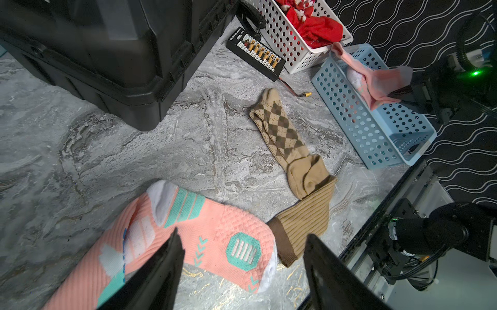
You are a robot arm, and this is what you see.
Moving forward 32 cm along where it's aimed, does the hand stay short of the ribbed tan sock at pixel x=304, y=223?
no

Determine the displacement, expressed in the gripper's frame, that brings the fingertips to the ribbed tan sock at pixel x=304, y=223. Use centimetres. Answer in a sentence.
In the tool frame, the offset from the fingertips to the ribbed tan sock at pixel x=304, y=223 is 10.7 cm to the right, 16.8 cm down and 15.8 cm forward.

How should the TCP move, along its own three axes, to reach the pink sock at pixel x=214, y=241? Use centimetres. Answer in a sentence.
Using the gripper's own axes, the move from the fingertips to the pink sock at pixel x=214, y=241 is 4.1 cm to the left, 12.8 cm down and 9.6 cm forward.

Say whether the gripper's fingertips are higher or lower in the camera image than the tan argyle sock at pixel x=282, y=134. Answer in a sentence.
In the camera image, the gripper's fingertips appear lower than the tan argyle sock at pixel x=282, y=134.

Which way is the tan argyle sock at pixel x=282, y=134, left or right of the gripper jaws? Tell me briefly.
My answer: right.

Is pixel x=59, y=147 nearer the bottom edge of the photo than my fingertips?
No.

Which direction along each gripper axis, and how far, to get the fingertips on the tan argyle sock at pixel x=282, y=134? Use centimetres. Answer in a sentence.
In gripper coordinates, the offset from the fingertips to the tan argyle sock at pixel x=282, y=134 is 7.8 cm to the right, 5.5 cm down and 27.2 cm forward.

